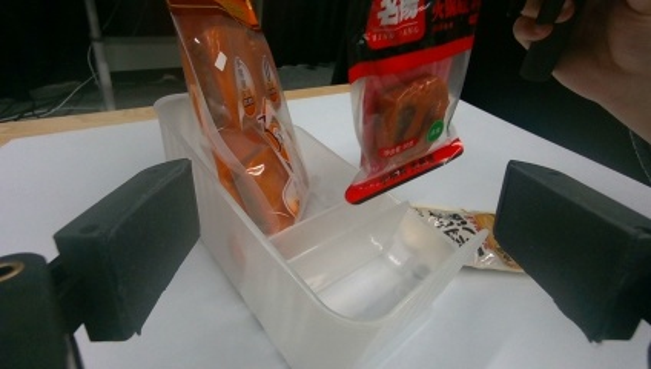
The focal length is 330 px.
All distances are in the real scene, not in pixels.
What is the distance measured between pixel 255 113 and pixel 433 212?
208 mm

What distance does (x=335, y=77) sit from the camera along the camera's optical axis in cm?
169.5

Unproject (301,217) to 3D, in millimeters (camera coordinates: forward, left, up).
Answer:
(252, 18, -25)

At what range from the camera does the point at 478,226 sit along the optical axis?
0.327 metres

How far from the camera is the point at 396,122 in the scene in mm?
201

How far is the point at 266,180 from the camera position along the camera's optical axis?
0.668 feet

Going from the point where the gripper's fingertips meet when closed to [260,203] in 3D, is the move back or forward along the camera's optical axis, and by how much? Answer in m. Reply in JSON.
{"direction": "forward", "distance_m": 0.092}

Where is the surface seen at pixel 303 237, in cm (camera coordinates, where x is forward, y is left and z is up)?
(22.2, 1.5, -3.5)

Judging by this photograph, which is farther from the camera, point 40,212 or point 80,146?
point 80,146

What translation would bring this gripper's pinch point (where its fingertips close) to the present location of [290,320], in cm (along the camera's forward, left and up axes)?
(6.2, 2.2, -7.4)

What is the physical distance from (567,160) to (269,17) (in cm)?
217.7

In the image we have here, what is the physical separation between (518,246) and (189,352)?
0.195 meters

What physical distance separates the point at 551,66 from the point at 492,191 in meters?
0.185

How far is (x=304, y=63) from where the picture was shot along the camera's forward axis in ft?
8.631

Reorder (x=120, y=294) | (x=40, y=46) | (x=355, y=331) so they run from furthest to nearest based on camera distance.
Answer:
(x=40, y=46)
(x=355, y=331)
(x=120, y=294)

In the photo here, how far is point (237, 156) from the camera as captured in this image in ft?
0.609

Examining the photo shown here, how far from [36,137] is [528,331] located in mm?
497

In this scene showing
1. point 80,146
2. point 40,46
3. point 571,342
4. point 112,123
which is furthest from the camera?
point 40,46

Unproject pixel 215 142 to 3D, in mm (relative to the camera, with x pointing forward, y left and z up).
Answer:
(176, 58, 22)

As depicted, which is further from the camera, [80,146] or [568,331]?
[80,146]

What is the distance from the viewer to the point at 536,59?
0.894 feet

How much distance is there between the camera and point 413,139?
0.218m

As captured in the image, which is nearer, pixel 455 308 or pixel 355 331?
pixel 355 331

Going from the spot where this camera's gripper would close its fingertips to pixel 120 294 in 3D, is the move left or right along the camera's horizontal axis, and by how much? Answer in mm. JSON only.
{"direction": "left", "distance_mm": 43}

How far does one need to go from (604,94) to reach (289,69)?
2.482m

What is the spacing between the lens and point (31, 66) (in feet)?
5.264

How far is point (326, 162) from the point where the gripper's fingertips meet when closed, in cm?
21.7
